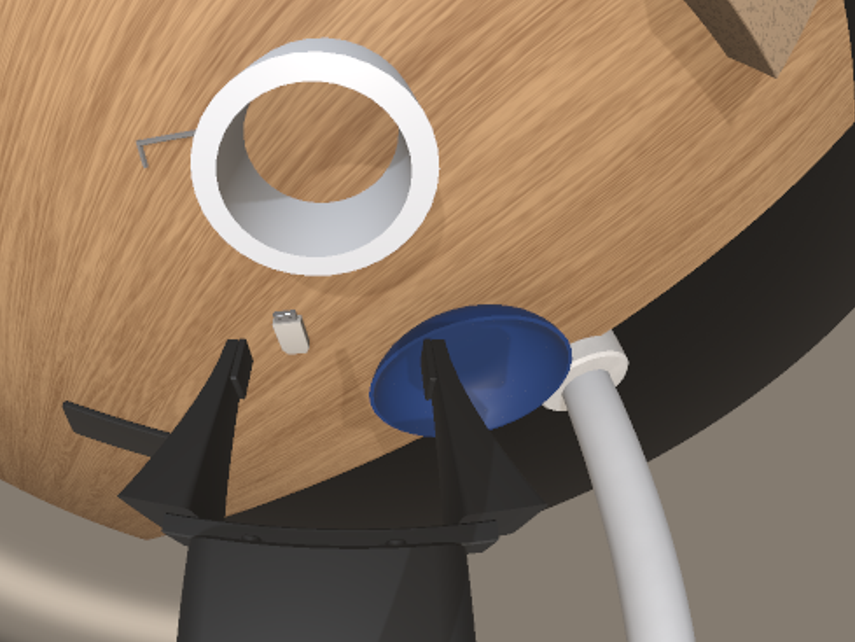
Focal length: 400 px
(1) does the gripper's pointing line pass within 0.91 cm of the roll of tape at <299, 223>
Reply YES or NO.
Solution: NO
(2) Forward distance along the gripper's axis, fingertips to the hex key at <159, 139>? (in centimetres)
Solution: 9.1 cm
(3) Are the jaws nearer the phone at <114, 429> or the plug at <291, 331>?
Solution: The plug
